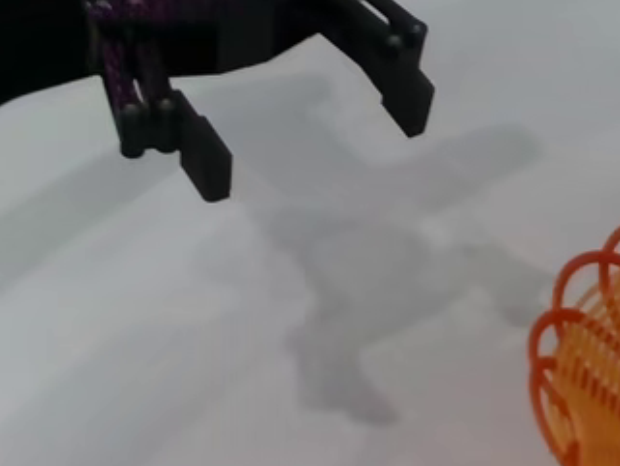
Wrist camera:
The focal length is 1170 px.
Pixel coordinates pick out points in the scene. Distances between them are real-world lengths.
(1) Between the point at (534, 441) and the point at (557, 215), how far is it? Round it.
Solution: 0.14 m
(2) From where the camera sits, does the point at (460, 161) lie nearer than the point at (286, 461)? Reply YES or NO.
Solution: NO
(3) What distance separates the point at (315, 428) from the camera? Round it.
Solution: 0.40 m
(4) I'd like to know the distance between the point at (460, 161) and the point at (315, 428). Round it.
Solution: 0.19 m
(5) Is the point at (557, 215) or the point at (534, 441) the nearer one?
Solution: the point at (534, 441)
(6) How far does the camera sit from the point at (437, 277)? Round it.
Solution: 0.47 m
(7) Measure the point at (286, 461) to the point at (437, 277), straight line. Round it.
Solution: 0.11 m
